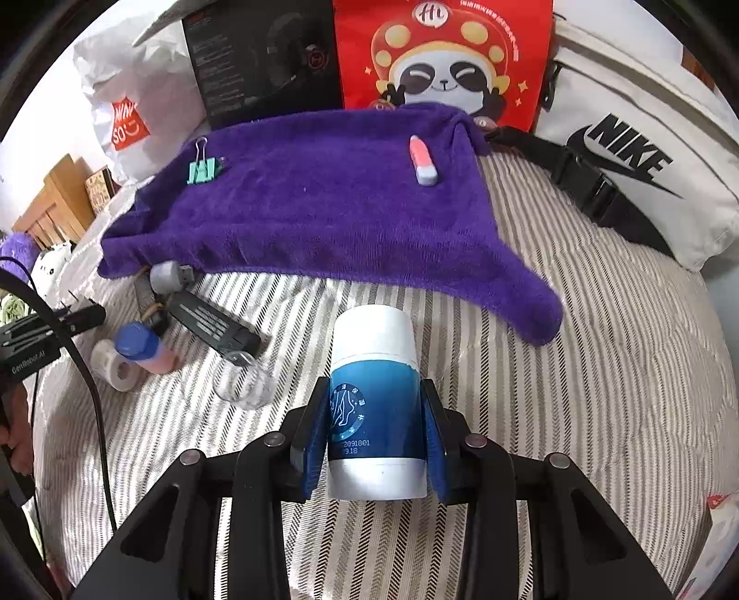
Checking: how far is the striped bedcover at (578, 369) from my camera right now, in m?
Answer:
Maybe 0.129 meters.
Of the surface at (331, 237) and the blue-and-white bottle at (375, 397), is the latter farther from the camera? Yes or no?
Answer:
No.
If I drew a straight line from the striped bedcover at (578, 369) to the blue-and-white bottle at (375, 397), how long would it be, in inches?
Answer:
The distance is about 4.7 inches.
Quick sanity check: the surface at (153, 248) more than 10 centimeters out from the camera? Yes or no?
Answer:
Yes.
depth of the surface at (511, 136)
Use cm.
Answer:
Estimated at 24.4 centimeters.
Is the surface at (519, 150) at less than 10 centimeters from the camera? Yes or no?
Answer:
No.
